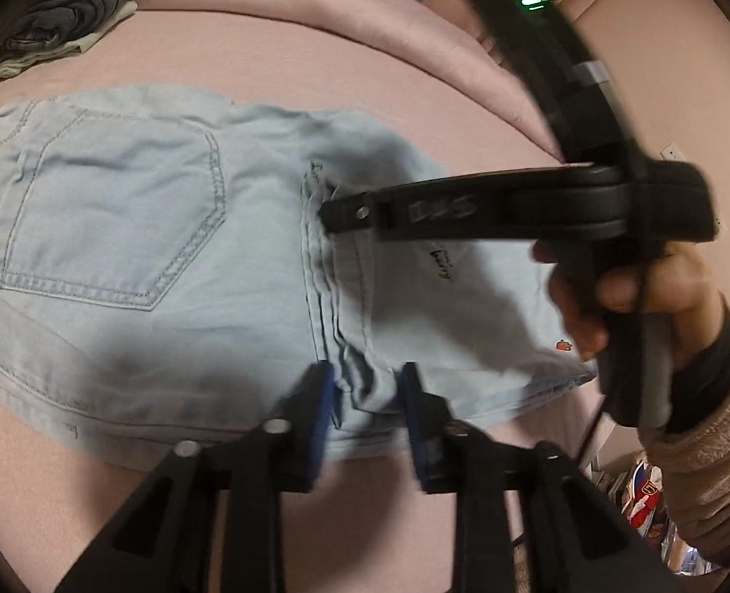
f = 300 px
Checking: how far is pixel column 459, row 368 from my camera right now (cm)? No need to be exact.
17 cm from the camera.
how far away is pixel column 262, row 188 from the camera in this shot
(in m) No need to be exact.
Its depth is about 0.16 m.
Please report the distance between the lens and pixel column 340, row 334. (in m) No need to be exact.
It's about 0.14 m away.
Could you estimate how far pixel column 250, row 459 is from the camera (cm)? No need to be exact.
Pixel column 250, row 459 sits about 6 cm away.
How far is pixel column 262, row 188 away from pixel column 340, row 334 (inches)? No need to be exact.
4 in or so.
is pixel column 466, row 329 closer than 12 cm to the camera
no
